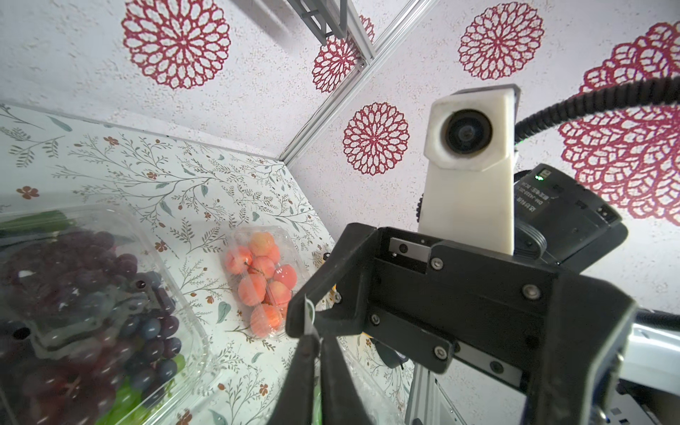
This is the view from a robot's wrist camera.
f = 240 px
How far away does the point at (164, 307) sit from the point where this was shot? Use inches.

approximately 9.0 inches

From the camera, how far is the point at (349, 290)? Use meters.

approximately 0.144 meters

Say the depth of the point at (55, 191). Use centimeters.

approximately 28.2 centimeters

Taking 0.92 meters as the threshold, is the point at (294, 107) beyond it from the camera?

no

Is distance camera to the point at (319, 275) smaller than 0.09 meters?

no

